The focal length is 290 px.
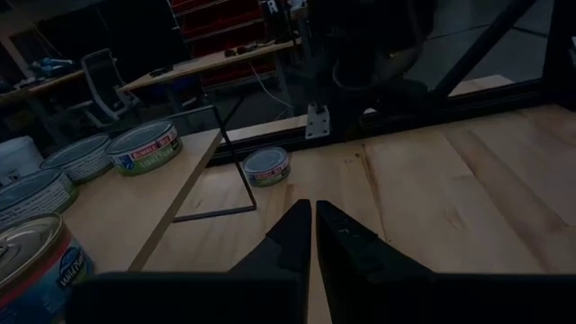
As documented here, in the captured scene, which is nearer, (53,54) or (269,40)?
(269,40)

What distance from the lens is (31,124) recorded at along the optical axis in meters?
2.865

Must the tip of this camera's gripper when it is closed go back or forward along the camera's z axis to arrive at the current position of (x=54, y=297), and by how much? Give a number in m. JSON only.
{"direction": "forward", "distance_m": 0.067}

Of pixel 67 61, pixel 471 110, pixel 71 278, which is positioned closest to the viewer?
pixel 71 278

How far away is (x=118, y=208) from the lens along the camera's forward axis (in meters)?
0.285

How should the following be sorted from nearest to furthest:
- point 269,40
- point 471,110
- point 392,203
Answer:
1. point 392,203
2. point 471,110
3. point 269,40

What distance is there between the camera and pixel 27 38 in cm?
353.2

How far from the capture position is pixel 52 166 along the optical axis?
346 millimetres

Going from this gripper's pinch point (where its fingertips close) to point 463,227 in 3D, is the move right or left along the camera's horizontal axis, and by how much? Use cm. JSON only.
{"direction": "right", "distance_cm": 19.4}

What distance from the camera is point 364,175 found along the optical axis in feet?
1.569

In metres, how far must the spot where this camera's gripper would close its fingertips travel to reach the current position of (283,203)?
0.364

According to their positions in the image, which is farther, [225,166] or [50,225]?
[225,166]

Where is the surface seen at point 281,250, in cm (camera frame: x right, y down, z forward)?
(-0.2, 2.0, 6.7)

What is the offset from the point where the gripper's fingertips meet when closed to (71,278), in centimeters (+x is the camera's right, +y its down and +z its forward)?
(-15.2, 5.5, 7.7)

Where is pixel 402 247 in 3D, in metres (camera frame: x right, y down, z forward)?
(0.132, 0.096, 0.339)

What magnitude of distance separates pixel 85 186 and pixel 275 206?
257 millimetres

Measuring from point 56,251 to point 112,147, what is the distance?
0.193 metres

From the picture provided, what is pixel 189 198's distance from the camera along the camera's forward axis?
562 mm

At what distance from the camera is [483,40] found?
0.479 metres

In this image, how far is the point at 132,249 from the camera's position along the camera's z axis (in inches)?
8.84

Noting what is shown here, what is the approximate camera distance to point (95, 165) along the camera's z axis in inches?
14.13

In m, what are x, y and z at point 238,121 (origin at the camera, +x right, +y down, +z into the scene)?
(-0.542, -0.453, 3.102)

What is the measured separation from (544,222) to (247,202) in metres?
0.399

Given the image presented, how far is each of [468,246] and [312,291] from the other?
0.179m

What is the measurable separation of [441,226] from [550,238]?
0.333 ft

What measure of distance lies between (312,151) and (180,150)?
29.1 cm

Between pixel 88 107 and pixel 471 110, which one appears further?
pixel 88 107
